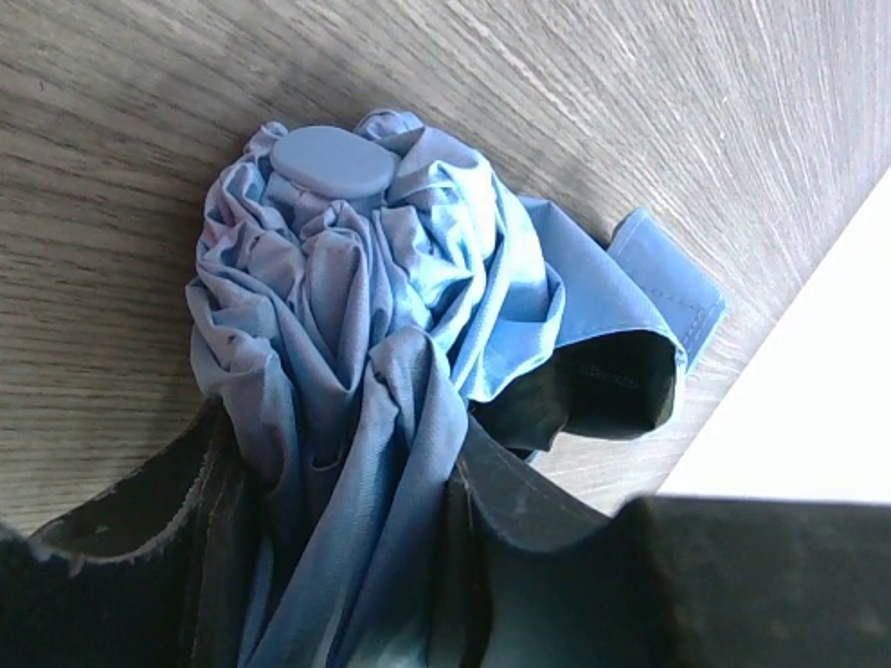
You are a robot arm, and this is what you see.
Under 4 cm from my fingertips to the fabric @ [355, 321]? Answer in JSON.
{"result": false}
